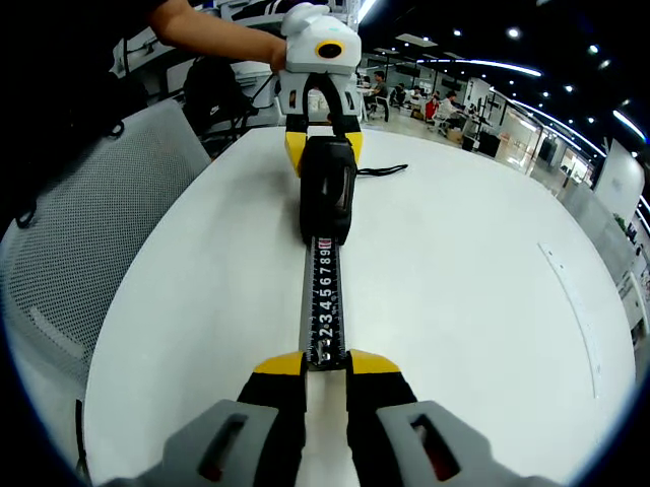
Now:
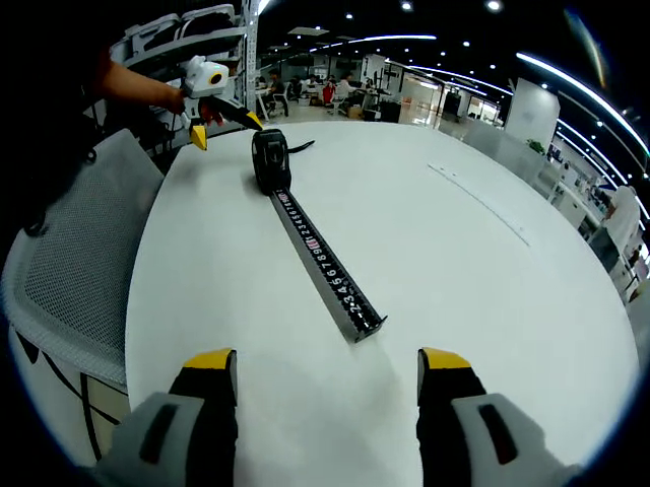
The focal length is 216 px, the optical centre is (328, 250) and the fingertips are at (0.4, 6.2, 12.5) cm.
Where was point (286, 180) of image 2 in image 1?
[342, 226]
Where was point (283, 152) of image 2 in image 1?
[345, 181]
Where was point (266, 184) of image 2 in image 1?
[307, 227]
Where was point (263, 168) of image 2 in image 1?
[311, 200]
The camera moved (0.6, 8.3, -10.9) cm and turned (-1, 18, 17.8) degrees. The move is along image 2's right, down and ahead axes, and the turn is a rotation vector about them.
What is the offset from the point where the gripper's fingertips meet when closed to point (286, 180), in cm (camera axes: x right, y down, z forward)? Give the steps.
In image 1: (342, 226)
Lens distortion: too large to triangulate
Depth ≈ 28.5 cm
Right of the camera ≈ -5.8 cm
Down from the camera ≈ -9.9 cm
From the fingertips = (right, down, depth) - fingertips = (-5.8, -9.9, 28.5) - (0.4, 6.2, 12.5) = (-6.2, -16.1, 16.0) cm
Between the fingers? no
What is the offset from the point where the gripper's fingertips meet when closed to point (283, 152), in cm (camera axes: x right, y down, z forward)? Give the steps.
In image 1: (345, 181)
Lens distortion: too large to triangulate
Depth ≈ 26.9 cm
Right of the camera ≈ -6.1 cm
Down from the camera ≈ -13.5 cm
From the fingertips = (right, down, depth) - fingertips = (-6.1, -13.5, 26.9) - (0.4, 6.2, 12.5) = (-6.5, -19.7, 14.4) cm
Between the fingers? no
